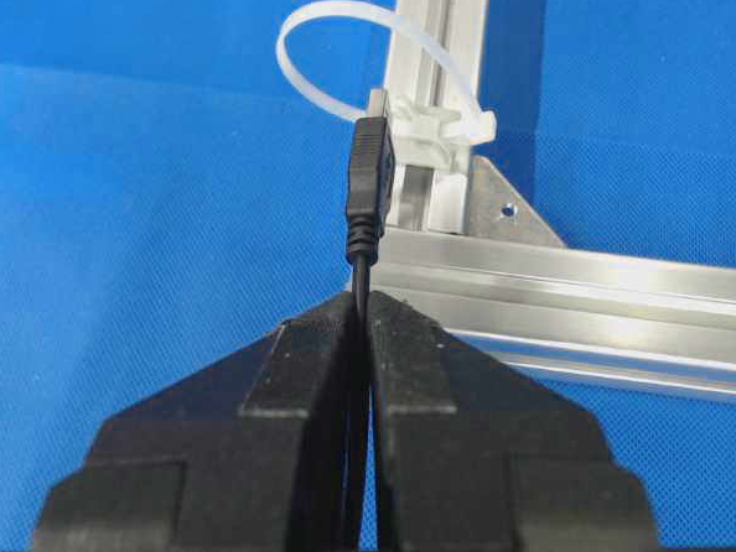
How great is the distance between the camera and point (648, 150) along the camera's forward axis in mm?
273

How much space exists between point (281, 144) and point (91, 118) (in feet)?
0.226

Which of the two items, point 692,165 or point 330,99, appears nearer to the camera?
point 330,99

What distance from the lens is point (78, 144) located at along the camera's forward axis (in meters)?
0.279

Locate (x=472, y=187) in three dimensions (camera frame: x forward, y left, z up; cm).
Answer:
(24.0, -3.1, 2.6)

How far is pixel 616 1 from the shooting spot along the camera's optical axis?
30.2cm

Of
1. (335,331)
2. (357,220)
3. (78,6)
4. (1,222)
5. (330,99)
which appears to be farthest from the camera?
(78,6)

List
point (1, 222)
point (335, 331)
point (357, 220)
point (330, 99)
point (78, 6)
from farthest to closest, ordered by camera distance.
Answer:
point (78, 6), point (1, 222), point (330, 99), point (357, 220), point (335, 331)

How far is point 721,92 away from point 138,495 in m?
0.271

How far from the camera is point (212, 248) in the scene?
260 millimetres

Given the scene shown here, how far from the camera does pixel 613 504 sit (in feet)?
0.224

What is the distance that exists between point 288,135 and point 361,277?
0.133 meters

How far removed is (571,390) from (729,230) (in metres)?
0.078

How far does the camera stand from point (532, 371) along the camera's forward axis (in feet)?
0.752

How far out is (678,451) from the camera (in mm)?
228

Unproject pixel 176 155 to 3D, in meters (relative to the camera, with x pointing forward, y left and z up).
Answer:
(0.276, 0.066, 0.041)

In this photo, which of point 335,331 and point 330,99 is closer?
point 335,331

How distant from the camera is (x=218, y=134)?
28.0 centimetres

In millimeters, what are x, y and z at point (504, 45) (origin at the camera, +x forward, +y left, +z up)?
(294, -50, 84)

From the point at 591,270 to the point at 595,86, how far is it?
9.1 centimetres

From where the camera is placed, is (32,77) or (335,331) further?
(32,77)

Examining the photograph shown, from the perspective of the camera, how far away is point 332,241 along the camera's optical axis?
0.261 m

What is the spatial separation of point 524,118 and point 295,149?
0.080 metres
